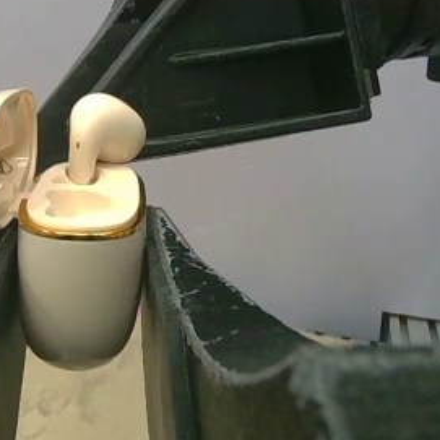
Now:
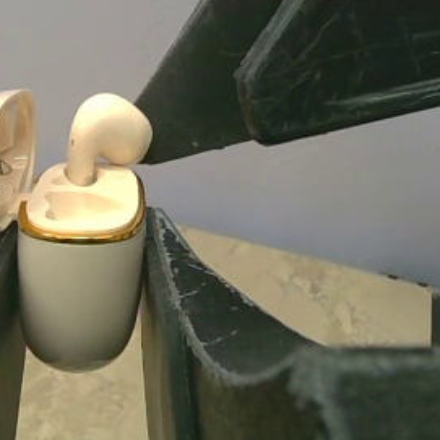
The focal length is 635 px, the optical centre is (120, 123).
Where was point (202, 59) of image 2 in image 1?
moved
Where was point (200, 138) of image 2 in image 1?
moved
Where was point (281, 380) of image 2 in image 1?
on the gripper
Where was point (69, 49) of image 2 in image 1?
hidden
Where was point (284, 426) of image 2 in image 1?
on the gripper
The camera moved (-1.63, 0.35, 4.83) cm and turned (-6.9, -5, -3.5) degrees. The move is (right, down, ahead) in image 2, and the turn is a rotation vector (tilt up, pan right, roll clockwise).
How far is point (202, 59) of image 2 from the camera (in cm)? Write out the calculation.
Match in image 1: it moved, so can't triangulate
Estimated depth ≈ 16.1 cm
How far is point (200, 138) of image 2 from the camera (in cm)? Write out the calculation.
Match in image 1: it moved, so can't triangulate
Estimated depth ≈ 15.8 cm
